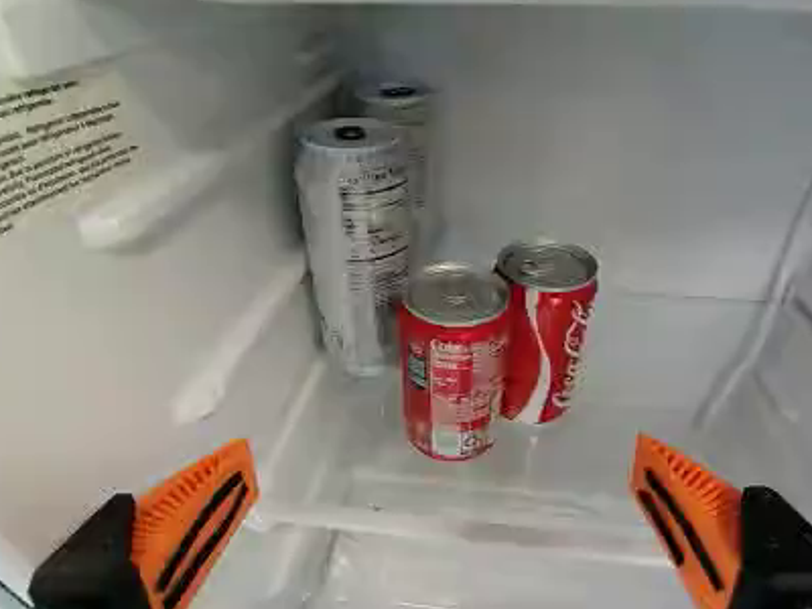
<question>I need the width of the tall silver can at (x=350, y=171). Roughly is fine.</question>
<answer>Approximately 60 millimetres.</answer>
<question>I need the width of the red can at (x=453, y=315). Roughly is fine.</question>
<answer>Approximately 53 millimetres.</answer>
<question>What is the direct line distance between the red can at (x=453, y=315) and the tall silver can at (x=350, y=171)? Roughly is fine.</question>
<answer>Somewhere around 96 millimetres.</answer>
